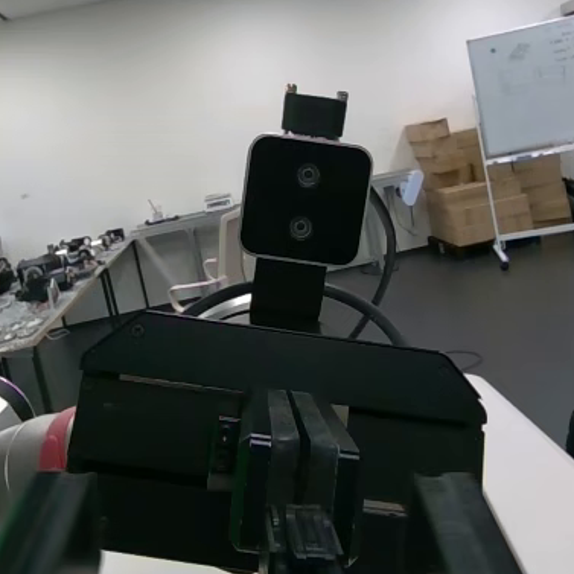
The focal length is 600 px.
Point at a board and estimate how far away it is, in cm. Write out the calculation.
Pixel: (541, 86)
Endpoints: (548, 22), (570, 141)
Size in the image = √((570 - 548)² + (141 - 22)²) = 121 px
Actual size ≈ 92.7 cm
Depth = focal length · actual size / size in the image = 600 · 92.7 / 121 = 459.7 cm
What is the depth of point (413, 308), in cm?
400.3
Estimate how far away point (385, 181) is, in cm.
520.6
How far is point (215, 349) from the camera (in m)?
0.173
